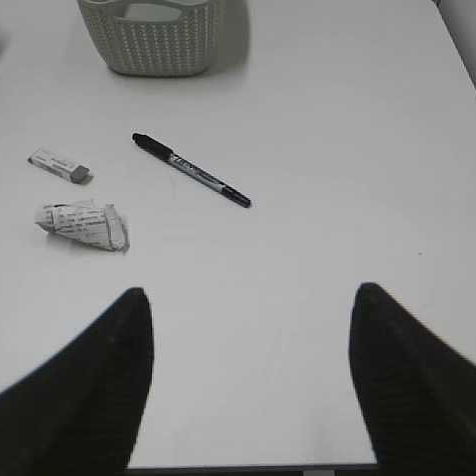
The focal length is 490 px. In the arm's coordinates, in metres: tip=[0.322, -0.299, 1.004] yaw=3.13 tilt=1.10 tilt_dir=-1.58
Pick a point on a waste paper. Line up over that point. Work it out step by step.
Waste paper: pixel (82, 224)
Spot straight below the gripper: below the picture
Gap right in the picture ≈ -0.131 m
Gap up in the picture ≈ 0.186 m
Picture right, in the arm's axes = (cos(yaw), sin(yaw)) = (cos(3.13), sin(3.13)) = (-1.000, 0.012)
Picture up, in the arm's axes = (-sin(yaw), cos(yaw)) = (-0.012, -1.000)
Move = gap right * picture right + gap up * picture up = -0.131 * (-1.000, 0.012) + 0.186 * (-0.012, -1.000) = (0.129, -0.188) m
Target = tip + move = (0.322, -0.299) + (0.129, -0.188) = (0.451, -0.487) m
Length of the move = sqrt(0.129^2 + (-0.188)^2) = 0.228 m
Already lined up (within 0.02 m)? 0.228 >= 0.02, so no
